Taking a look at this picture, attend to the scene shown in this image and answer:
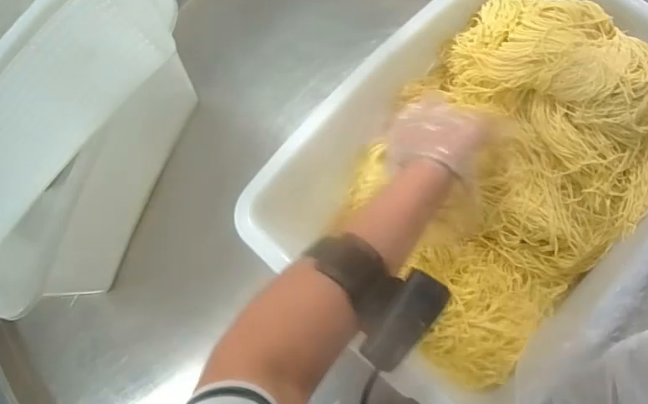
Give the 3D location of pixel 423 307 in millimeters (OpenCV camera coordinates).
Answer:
(66, 71, 334)

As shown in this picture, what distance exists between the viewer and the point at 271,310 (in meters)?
0.309

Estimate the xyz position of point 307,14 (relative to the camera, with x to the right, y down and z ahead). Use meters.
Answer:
(-0.038, -0.305, 0.799)

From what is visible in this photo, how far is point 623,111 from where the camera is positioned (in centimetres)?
40.5

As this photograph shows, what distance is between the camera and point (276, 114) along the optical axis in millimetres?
683

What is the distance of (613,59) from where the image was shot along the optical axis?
1.316 feet

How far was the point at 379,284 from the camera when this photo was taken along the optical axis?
13.54 inches

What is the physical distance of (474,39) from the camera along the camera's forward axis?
1.629 feet

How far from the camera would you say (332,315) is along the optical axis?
323 millimetres

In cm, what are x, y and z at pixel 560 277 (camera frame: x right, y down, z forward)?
(23.9, 7.4, 47.7)

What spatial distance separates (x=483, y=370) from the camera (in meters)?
0.441

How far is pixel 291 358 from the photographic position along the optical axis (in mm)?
303
